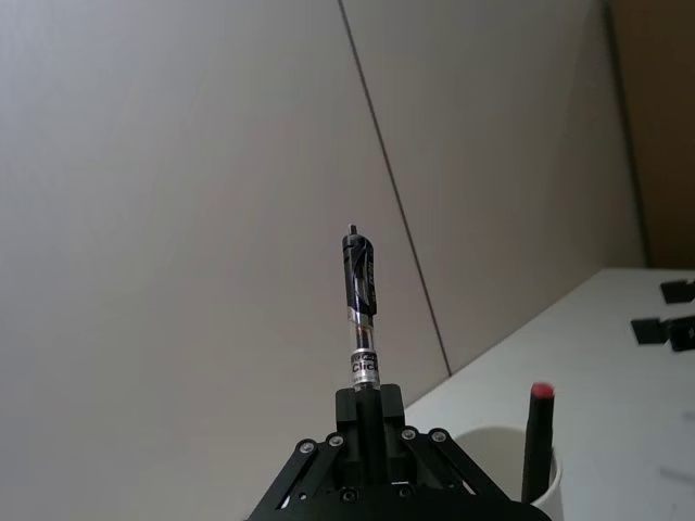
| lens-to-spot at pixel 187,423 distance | 47.9 cm |
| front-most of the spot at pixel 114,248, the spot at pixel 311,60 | the spot at pixel 114,248 |
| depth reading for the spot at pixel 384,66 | 58.5 cm |
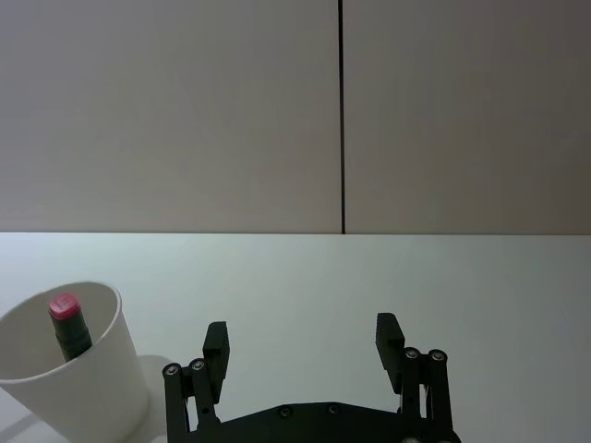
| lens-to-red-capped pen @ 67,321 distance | 21.9 cm |
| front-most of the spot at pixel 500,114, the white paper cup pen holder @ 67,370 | the white paper cup pen holder @ 67,370 |
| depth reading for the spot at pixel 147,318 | 40.9 cm |
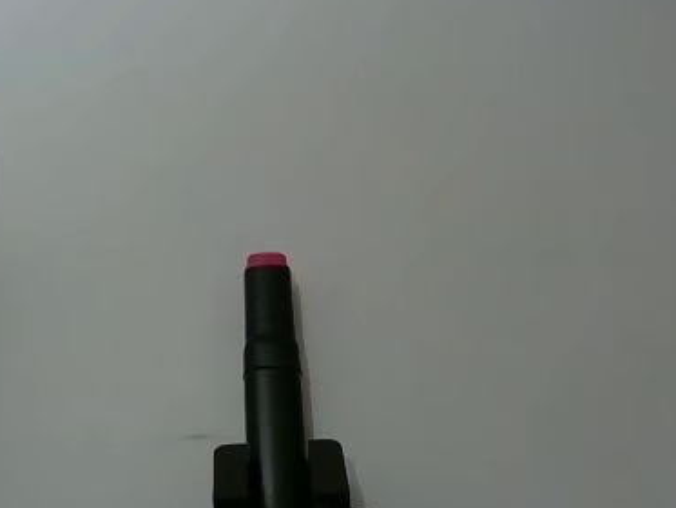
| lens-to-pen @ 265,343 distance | 18.5 cm |
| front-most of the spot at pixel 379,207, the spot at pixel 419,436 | the spot at pixel 419,436 |
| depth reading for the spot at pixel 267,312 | 18.8 cm |
